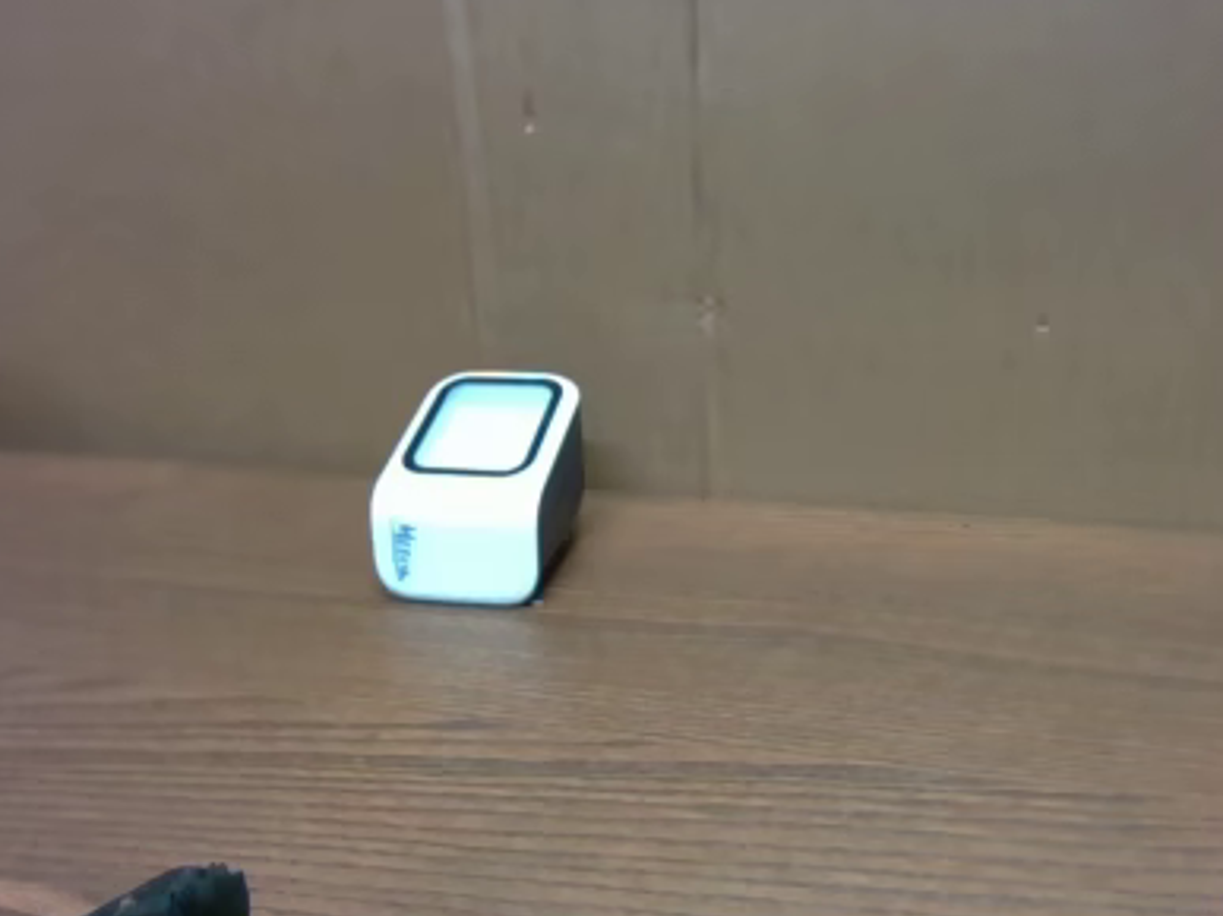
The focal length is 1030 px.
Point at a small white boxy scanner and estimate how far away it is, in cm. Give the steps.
Pixel: (481, 478)
Opposite edges: (374, 489), (583, 489)
Apparent size = 583 - 374 = 209 px
True size ≈ 11.1 cm
Depth = focal length × true size / apparent size = 1030 × 11.1 / 209 = 54.7 cm
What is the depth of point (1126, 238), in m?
0.538
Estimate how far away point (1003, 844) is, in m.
0.362
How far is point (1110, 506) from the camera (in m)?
0.600
